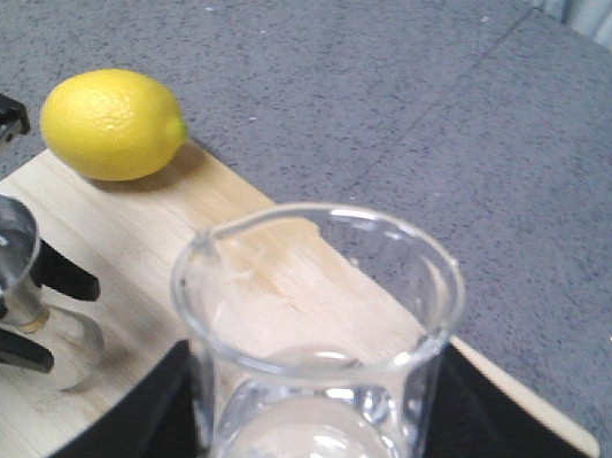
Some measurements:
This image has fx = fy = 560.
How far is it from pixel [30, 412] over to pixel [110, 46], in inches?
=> 11 inches
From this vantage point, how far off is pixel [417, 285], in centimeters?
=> 16 centimeters
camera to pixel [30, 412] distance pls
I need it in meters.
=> 0.29 meters
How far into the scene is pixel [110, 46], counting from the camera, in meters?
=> 0.45 meters
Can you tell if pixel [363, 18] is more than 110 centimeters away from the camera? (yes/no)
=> no
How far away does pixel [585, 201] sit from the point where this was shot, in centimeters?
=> 40 centimeters
